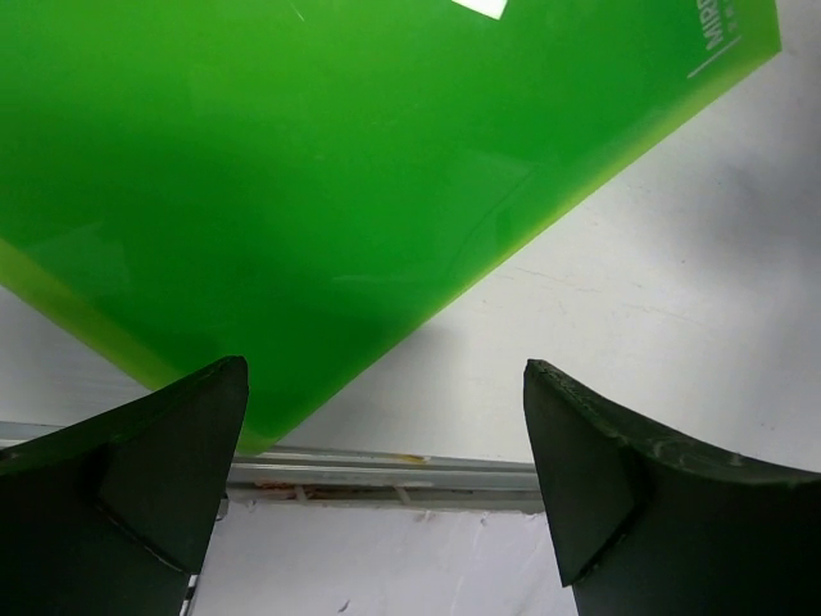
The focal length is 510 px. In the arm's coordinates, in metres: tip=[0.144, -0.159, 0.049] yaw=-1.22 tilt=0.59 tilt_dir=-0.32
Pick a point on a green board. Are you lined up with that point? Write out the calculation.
Green board: pixel (321, 167)
Where the gripper would land: (347, 319)
Offset right in the image ≈ -0.006 m
Offset up in the image ≈ 0.053 m
Image right, in the arm's axes = (cos(yaw), sin(yaw)) = (cos(-1.22), sin(-1.22)) = (0.344, -0.939)
Image up, in the arm's axes = (-sin(yaw), cos(yaw)) = (0.939, 0.344)
Move = offset right · image right + offset up · image up = -0.006 · (0.344, -0.939) + 0.053 · (0.939, 0.344) = (0.048, 0.024) m
New position = tip + move = (0.144, -0.159) + (0.048, 0.024) = (0.192, -0.135) m
Length of the move = √(0.048² + 0.024²) = 0.054 m
Lined up (within 0.02 m)? 0.054 ≥ 0.02, so no
